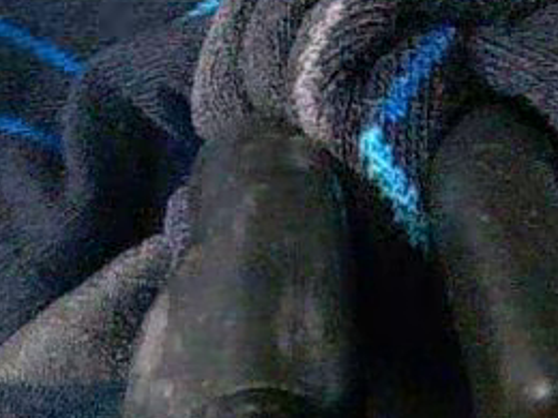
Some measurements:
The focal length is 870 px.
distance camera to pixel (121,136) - 4.3 in
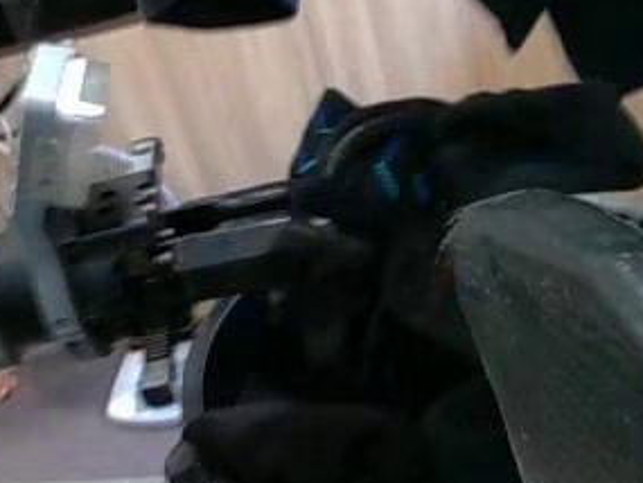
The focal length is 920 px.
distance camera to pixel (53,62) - 10.6 in
